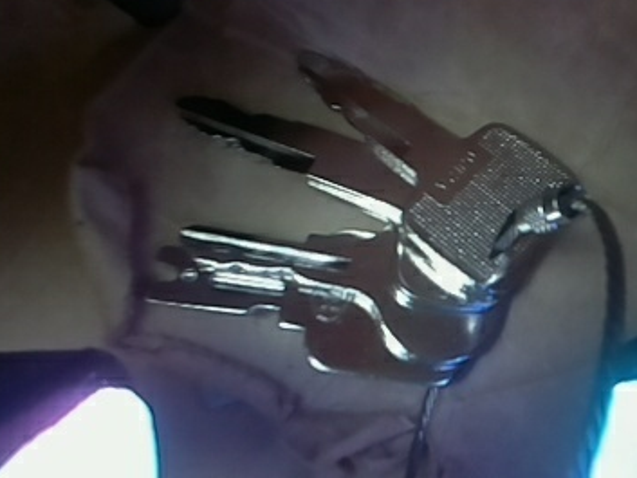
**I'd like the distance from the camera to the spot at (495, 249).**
9.0 centimeters.

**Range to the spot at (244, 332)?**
9.5 centimeters.

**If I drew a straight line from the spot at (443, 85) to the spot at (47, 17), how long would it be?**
7.1 centimeters.

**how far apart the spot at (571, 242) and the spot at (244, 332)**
5.3 centimeters.

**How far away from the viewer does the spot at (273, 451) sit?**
9.2 centimeters.

